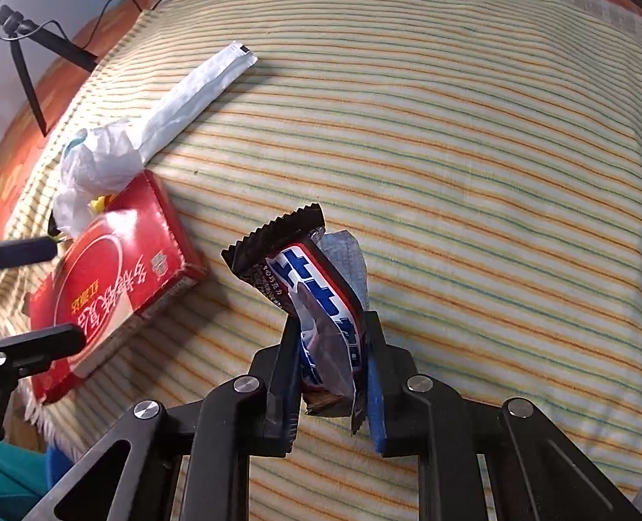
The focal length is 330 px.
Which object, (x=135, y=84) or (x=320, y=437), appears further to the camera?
(x=135, y=84)

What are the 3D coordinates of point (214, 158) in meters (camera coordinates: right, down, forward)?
(-0.062, -0.059, 0.179)

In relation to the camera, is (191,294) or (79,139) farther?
(79,139)

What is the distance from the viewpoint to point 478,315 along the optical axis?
0.121m

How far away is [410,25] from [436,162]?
0.394 ft

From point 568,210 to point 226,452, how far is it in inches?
6.37

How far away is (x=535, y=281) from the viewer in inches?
4.67

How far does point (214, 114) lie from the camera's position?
0.193m

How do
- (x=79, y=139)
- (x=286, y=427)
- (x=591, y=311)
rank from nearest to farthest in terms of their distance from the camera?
1. (x=286, y=427)
2. (x=591, y=311)
3. (x=79, y=139)

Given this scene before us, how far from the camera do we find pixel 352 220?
14.7 cm

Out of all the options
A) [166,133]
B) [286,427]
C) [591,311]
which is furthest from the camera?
[166,133]

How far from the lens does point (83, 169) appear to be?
15.0 centimetres

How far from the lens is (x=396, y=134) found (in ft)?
0.509

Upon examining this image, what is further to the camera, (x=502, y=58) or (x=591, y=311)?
(x=502, y=58)

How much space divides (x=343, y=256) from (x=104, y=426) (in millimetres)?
173

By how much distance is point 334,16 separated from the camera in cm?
20.0

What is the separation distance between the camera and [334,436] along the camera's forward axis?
120 mm

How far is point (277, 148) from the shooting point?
170mm

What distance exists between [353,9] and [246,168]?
157mm

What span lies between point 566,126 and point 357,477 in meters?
0.201

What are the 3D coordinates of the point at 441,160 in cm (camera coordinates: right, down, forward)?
(5.7, -4.7, 14.5)

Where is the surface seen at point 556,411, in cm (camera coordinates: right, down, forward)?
(9.5, 6.4, 9.9)

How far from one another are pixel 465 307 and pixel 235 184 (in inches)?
5.05
